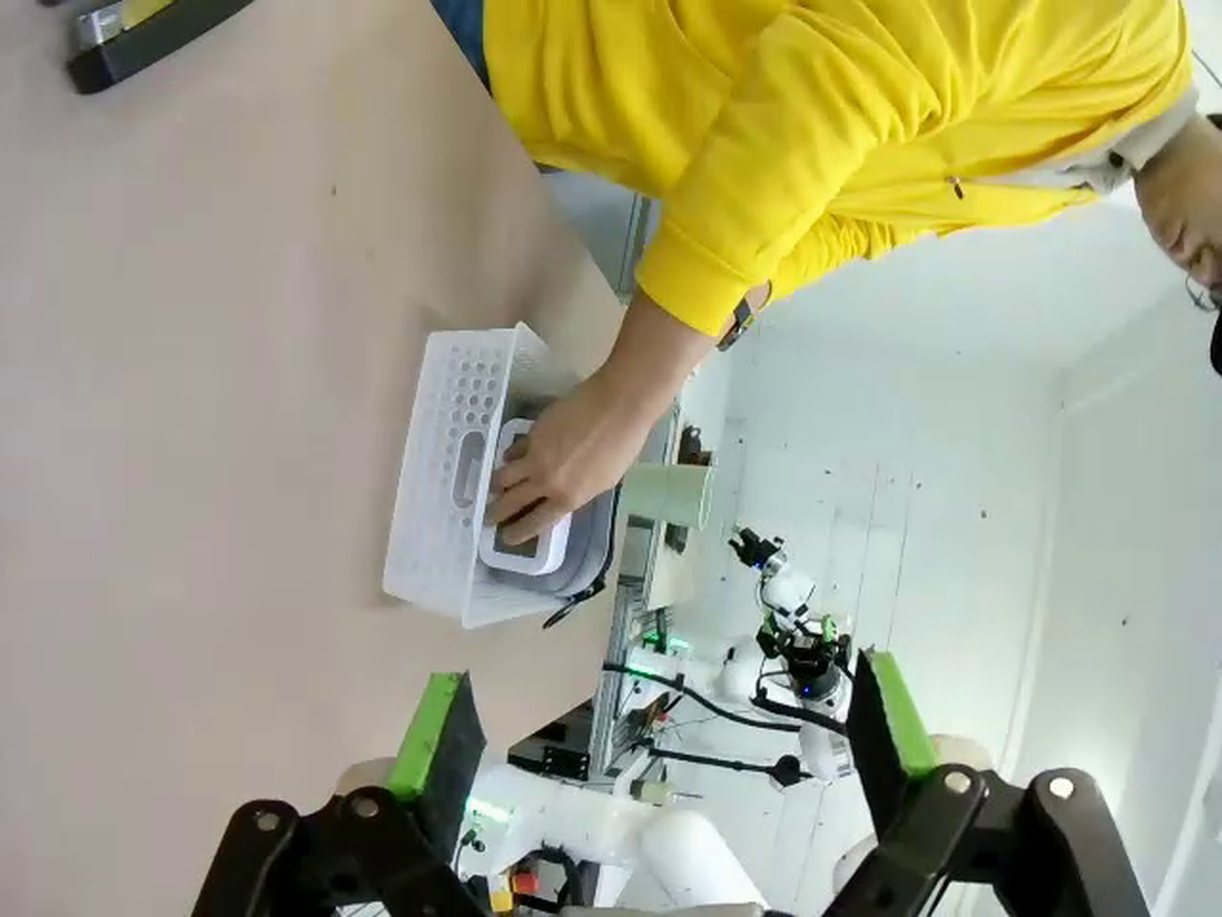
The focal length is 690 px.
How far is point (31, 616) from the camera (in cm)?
20.5
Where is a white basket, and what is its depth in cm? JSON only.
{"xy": [478, 373], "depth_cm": 46.8}
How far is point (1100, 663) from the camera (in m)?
2.324
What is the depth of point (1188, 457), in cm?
190.4
